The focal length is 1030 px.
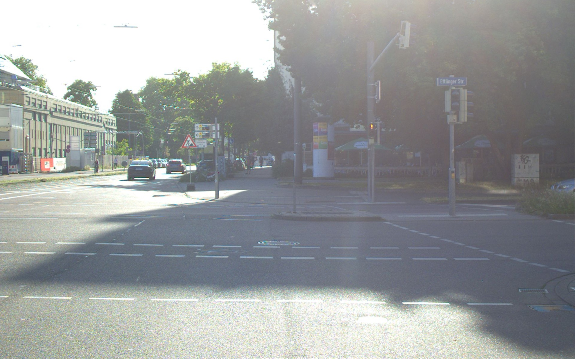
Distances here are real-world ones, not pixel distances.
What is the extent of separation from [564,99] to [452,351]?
120 ft

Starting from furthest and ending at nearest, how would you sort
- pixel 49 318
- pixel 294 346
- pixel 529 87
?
1. pixel 529 87
2. pixel 49 318
3. pixel 294 346

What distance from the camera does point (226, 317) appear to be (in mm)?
10313

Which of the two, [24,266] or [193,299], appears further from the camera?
[24,266]

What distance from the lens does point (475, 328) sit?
993 cm

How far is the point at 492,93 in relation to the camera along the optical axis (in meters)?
42.7

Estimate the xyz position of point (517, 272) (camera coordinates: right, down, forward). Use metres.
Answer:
(3.35, 1.38, 14.82)

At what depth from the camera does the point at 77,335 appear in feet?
29.8

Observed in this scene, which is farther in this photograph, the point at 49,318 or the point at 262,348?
the point at 49,318

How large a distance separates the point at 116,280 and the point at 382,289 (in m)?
3.44

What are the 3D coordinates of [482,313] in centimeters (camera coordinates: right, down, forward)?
(210, 146, 1095)

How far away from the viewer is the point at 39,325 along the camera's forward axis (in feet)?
31.4

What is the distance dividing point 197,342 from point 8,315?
7.72 ft

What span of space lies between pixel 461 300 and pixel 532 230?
1034cm

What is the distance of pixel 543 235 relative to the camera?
2035cm

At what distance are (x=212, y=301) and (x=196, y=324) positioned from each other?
1.74 metres

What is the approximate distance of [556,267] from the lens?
50.4ft

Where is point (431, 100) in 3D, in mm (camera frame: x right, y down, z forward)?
(6384, -3251, 44784)

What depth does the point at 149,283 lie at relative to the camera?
1298 cm

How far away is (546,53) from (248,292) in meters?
31.9

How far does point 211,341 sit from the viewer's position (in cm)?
899

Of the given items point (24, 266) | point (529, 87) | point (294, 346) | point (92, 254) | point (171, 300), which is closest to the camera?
point (294, 346)
